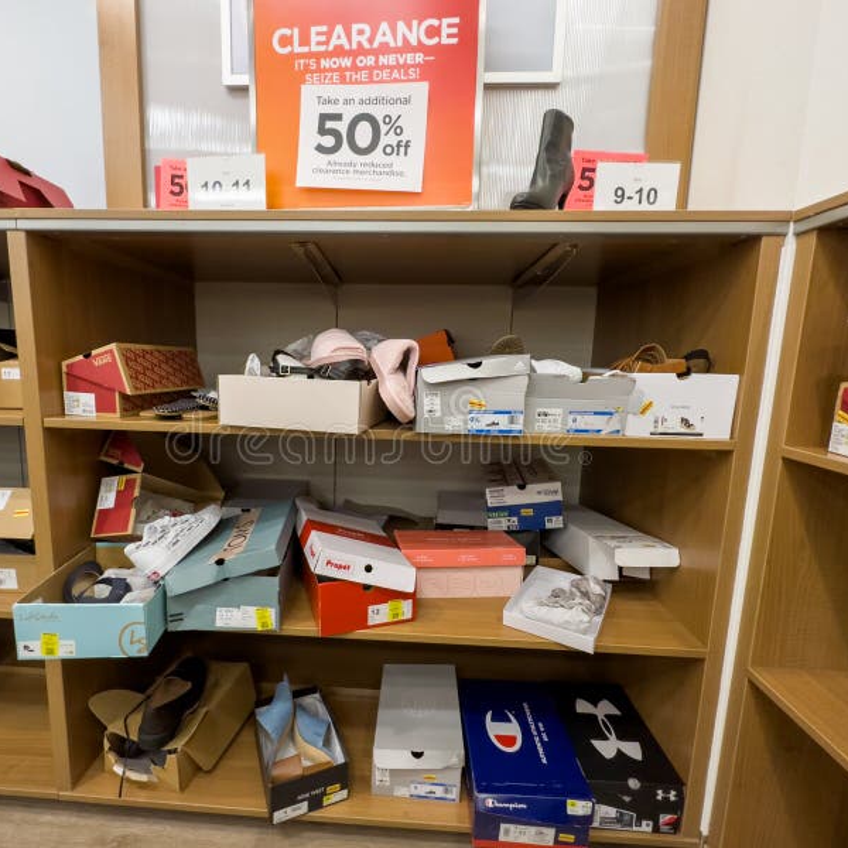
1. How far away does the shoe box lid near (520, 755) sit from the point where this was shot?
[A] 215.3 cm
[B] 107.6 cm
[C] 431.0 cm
B
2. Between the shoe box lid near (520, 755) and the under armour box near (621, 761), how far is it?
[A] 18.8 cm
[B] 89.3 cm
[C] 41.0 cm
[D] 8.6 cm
A
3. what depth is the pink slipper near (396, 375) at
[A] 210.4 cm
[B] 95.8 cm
B
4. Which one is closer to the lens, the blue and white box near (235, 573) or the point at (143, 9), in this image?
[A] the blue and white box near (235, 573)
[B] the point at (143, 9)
A
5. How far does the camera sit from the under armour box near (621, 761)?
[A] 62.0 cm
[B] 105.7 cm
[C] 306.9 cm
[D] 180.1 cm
B
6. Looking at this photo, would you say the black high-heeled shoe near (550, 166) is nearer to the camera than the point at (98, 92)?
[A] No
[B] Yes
B
